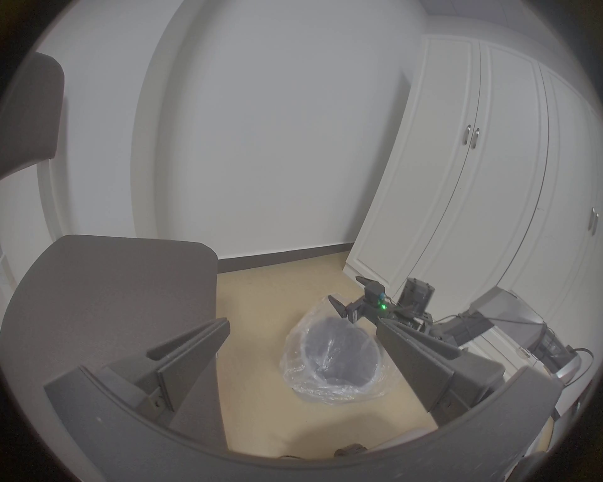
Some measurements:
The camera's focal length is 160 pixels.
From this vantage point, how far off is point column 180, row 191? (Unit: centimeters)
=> That's 51.1cm.
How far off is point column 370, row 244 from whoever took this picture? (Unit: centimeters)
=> Looks like 96.1cm.
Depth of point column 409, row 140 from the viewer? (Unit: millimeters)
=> Roughly 693mm from the viewpoint.
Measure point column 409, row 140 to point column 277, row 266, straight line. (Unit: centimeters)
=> It comes to 106.4cm.
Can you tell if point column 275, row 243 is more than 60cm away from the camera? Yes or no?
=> Yes
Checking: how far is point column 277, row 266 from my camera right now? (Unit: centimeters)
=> About 100.3cm from the camera.
